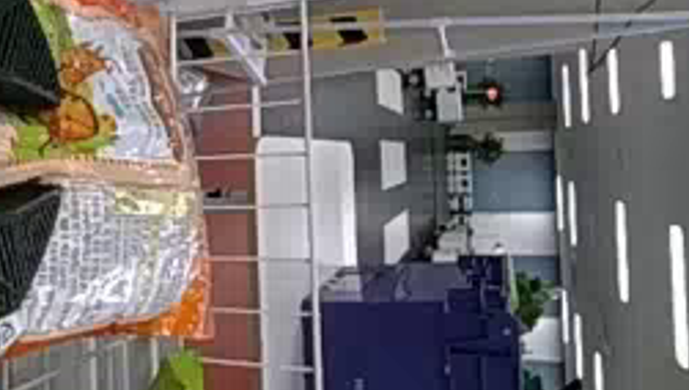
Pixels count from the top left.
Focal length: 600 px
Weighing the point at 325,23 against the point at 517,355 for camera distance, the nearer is the point at 517,355.
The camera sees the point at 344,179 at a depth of 1292 millimeters.
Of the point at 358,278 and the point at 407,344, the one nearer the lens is the point at 407,344.
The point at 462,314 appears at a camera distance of 907 millimeters.
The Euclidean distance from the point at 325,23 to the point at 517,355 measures 1341 millimeters.
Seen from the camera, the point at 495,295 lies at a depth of 932 millimeters.
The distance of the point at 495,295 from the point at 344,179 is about 459 millimeters.
